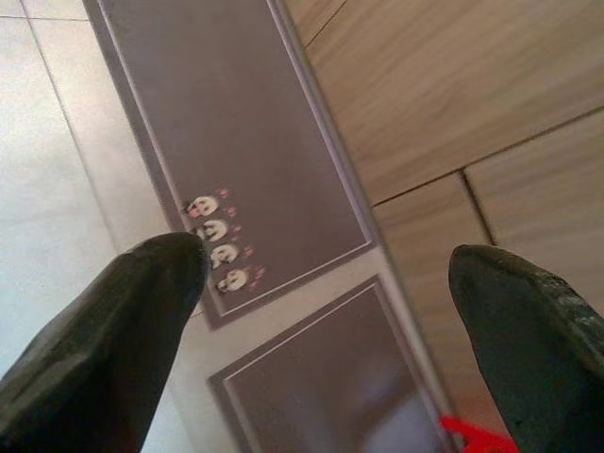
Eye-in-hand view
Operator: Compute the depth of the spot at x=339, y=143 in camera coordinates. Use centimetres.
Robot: roughly 87.7 cm
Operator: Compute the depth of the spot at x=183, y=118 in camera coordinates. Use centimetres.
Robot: roughly 70.6 cm
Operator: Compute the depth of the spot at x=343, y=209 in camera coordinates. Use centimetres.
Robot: roughly 84.5 cm
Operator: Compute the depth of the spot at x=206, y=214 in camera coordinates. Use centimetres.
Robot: roughly 68.6 cm
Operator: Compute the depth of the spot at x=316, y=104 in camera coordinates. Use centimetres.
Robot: roughly 87.0 cm
